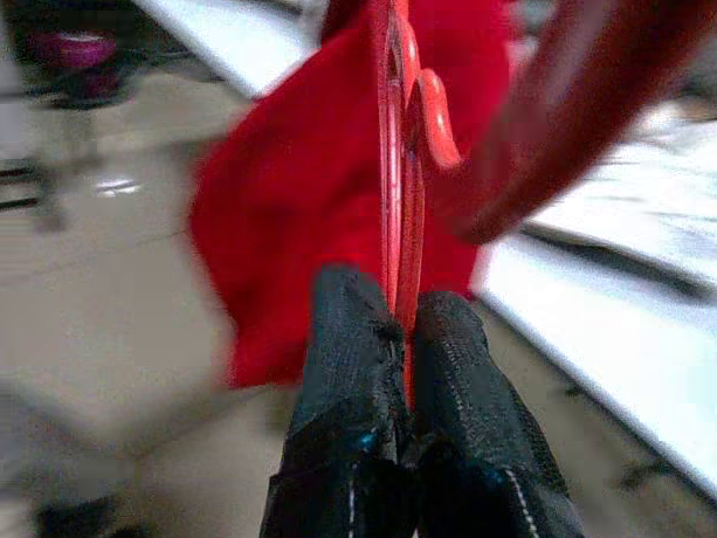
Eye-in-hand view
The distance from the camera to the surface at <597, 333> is 390 millimeters.
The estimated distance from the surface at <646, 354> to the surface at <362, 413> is 403 millimeters.
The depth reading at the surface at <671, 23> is 40 millimeters.
